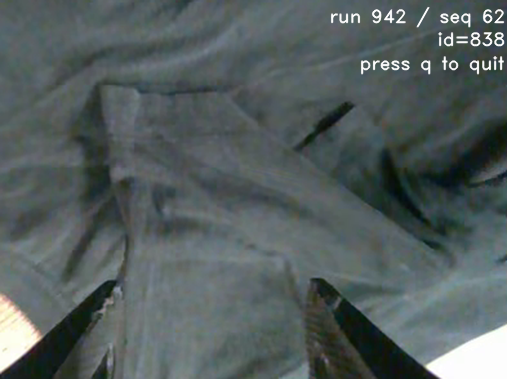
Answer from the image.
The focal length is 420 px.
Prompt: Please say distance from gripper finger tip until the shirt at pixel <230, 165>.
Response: 5.0 inches.

